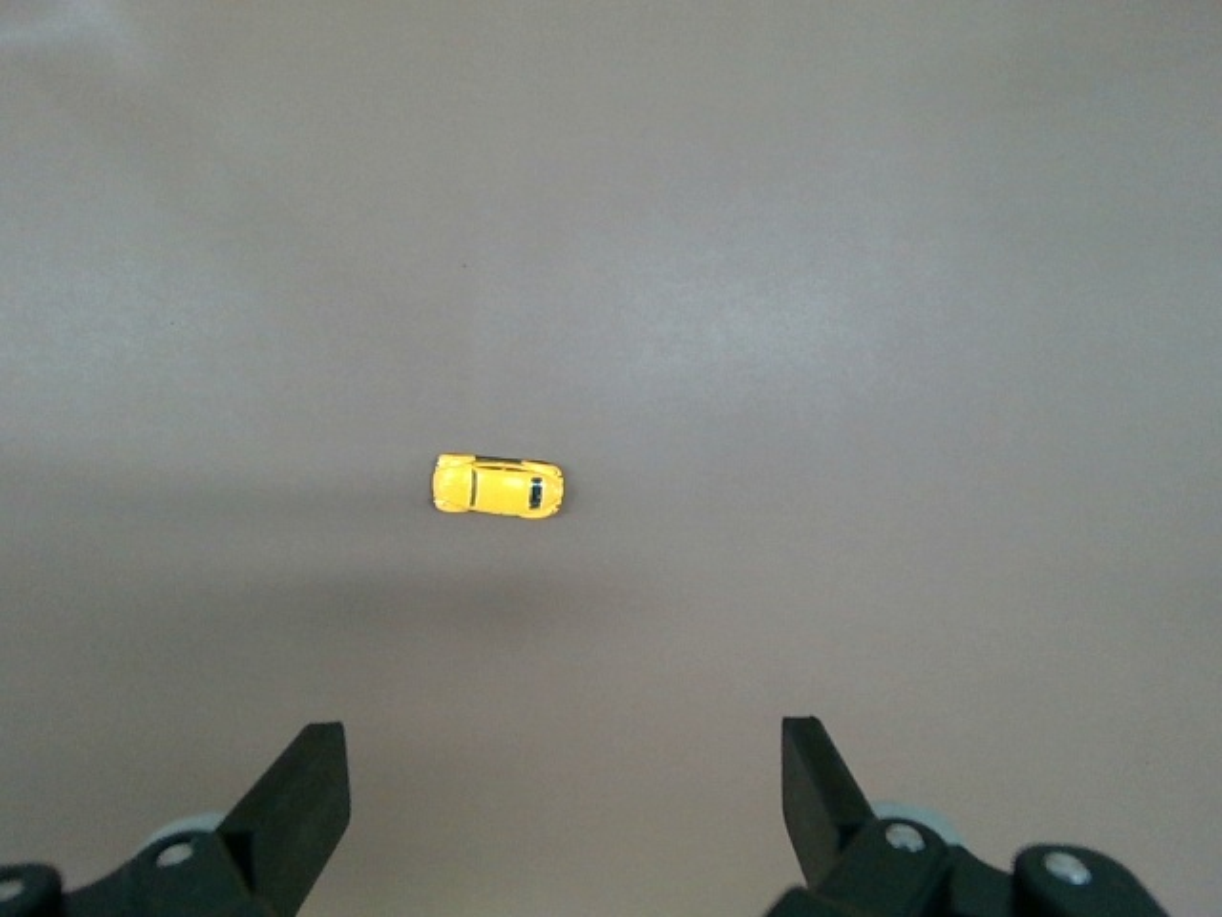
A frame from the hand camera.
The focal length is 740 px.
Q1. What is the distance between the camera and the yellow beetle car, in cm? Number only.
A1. 58.5

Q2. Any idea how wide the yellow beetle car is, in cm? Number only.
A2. 4.4

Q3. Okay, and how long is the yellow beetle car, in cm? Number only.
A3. 10.2

